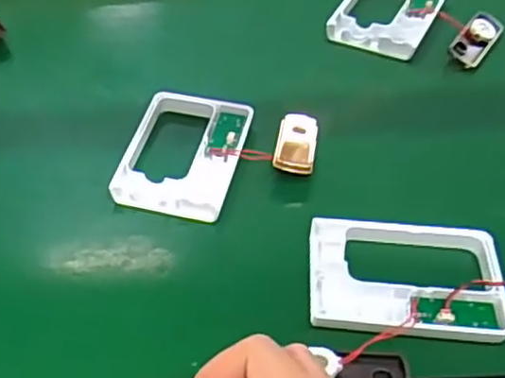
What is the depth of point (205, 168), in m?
0.414
